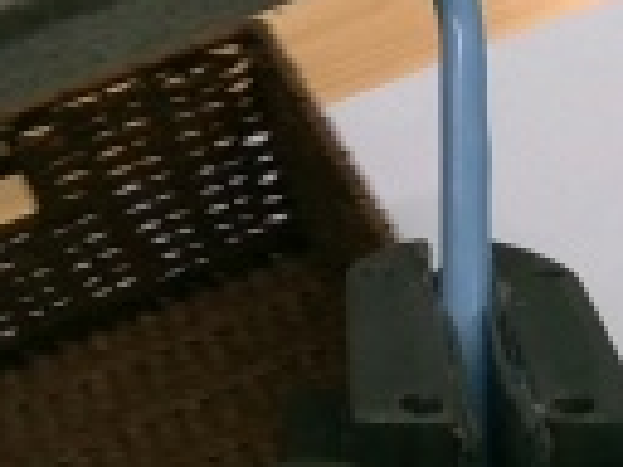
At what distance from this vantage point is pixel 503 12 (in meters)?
0.540

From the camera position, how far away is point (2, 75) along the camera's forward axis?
4.677 feet

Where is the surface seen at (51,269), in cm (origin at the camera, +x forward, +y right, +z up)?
(40.1, -9.8, -1.4)

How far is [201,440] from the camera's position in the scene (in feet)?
1.277

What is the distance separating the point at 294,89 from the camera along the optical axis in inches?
13.06

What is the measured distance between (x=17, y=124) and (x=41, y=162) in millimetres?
19

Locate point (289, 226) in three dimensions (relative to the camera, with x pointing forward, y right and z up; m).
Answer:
(0.433, -0.008, 0.003)

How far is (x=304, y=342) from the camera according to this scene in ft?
1.343

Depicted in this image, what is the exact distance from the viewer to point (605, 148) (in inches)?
17.98

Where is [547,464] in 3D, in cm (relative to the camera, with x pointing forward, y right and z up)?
(7.6, 1.7, -1.7)

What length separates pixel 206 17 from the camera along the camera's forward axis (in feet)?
4.721

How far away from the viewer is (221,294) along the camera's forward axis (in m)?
0.430

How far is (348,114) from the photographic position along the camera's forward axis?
488mm
